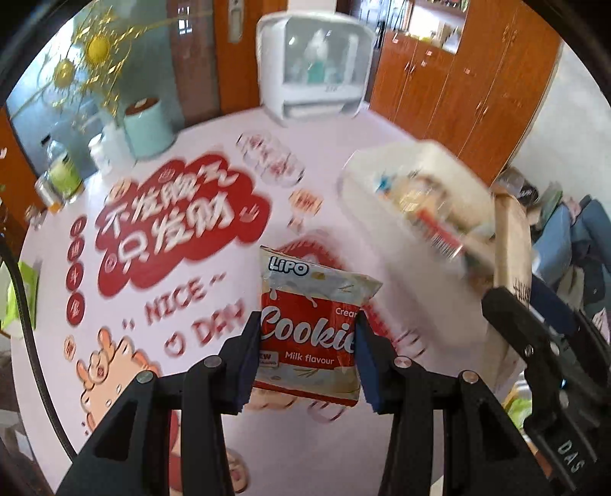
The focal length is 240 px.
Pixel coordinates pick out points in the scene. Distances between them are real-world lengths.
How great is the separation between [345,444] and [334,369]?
0.598 feet

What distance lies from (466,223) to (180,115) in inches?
28.86

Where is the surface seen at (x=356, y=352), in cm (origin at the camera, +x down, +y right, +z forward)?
(4.3, 2.4, 10.0)

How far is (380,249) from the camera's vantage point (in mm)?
325

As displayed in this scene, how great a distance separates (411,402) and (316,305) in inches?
2.40

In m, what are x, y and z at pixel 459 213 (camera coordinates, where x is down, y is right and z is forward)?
(-0.074, 0.252, 0.316)

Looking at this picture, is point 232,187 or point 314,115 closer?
point 232,187

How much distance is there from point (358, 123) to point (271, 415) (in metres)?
0.661

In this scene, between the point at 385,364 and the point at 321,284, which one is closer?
the point at 385,364

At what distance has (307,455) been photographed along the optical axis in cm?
18.8

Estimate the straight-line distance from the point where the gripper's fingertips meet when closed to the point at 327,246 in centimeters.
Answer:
20.9

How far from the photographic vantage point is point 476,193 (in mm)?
338

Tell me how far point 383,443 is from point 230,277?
11.17 inches

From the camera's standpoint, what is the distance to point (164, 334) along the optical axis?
245 millimetres

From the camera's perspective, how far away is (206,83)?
461mm

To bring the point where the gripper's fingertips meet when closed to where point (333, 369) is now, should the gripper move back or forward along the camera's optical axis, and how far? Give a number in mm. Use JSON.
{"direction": "back", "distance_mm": 29}

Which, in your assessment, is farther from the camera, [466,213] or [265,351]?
[466,213]

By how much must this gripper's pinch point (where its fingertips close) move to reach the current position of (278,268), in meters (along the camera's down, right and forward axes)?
(-0.030, -0.012, -0.019)

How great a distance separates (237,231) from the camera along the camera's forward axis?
0.334 m

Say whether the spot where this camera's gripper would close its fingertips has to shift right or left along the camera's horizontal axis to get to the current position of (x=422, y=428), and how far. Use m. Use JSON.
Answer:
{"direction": "right", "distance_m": 0.032}

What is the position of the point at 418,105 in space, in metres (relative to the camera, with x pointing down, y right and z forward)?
(-1.252, 0.942, 1.454)

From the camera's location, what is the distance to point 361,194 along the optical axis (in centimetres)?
30.3

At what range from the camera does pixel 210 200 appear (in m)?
0.365

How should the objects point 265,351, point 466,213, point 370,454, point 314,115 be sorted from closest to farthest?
point 265,351, point 370,454, point 466,213, point 314,115

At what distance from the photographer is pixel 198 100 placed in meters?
0.494

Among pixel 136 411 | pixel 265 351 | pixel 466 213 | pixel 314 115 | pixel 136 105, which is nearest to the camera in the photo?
pixel 136 411

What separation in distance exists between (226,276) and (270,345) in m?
0.212
